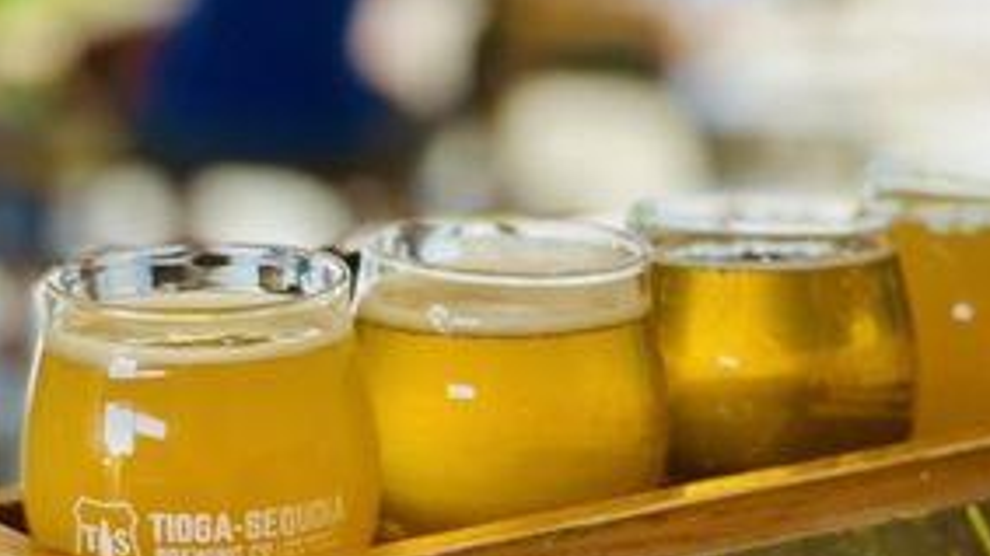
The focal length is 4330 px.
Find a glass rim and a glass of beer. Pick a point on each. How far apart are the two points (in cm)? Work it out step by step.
Glass rim: pixel (201, 278), depth ≈ 85.1 cm
Glass of beer: pixel (201, 414), depth ≈ 80.9 cm
Gap across the image ≈ 2.8 cm
Depth gap = 85.1 - 80.9 = 4.2 cm
Distance = sqrt(gap across the image^2 + depth gap^2) = sqrt(2.8^2 + 4.2^2) = 5.0 cm
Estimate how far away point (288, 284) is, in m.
0.841
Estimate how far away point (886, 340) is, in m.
0.921
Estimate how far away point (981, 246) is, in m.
0.957
